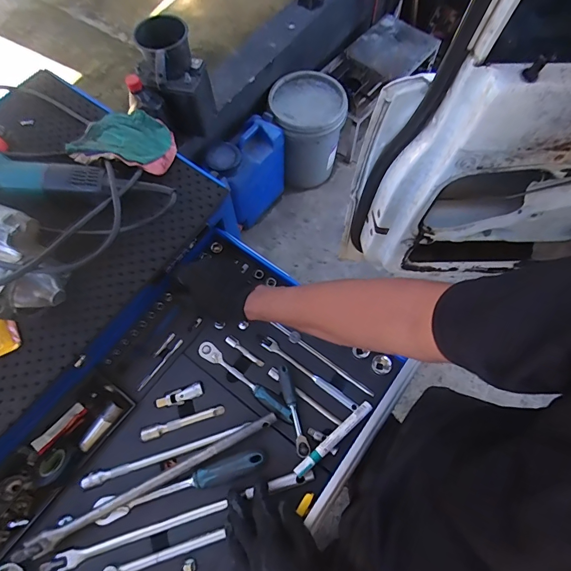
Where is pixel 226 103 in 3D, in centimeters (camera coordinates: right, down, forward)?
(-19.8, -61.7, 130.2)

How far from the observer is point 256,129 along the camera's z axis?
130.5 cm

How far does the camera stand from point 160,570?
0.500 metres

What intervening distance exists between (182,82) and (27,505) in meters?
1.034

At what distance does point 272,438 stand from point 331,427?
3.47 inches

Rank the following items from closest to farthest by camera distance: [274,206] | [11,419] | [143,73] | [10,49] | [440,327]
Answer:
[440,327], [11,419], [143,73], [274,206], [10,49]

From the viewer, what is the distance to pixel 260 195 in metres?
1.536

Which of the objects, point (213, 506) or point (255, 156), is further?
point (255, 156)

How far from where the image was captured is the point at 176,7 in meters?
2.161

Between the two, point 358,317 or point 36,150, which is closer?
point 358,317

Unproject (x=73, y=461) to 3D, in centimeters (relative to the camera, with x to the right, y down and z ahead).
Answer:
(-30.0, 24.9, 54.4)

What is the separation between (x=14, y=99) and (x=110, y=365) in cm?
50.7

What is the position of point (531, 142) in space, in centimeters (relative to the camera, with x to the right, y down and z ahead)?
(26.0, -15.1, 40.6)

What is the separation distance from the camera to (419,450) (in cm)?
45.0

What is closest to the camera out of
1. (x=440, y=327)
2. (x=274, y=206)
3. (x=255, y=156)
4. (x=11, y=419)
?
(x=440, y=327)

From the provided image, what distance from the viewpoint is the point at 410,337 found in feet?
1.272

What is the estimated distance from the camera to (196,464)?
1.749 ft

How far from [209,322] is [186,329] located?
38 millimetres

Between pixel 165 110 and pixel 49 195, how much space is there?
2.275 ft

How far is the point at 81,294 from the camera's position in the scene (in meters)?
0.562

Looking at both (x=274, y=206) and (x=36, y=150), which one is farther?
(x=274, y=206)

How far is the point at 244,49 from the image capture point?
131.8cm

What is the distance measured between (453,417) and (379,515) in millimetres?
141
